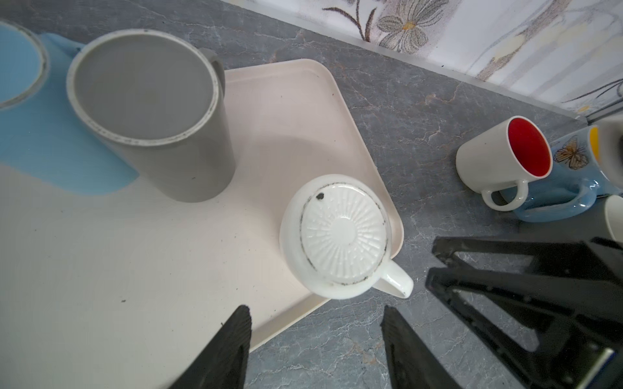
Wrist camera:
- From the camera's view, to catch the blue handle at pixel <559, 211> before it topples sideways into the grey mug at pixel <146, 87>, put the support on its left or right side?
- left
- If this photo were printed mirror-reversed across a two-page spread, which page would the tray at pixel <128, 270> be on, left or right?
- right
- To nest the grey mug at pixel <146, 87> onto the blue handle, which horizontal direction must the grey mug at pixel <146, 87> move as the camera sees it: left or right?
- right
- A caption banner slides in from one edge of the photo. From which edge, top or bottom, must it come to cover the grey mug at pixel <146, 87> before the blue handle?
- top
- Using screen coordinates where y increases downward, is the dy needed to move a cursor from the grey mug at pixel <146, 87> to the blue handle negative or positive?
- positive
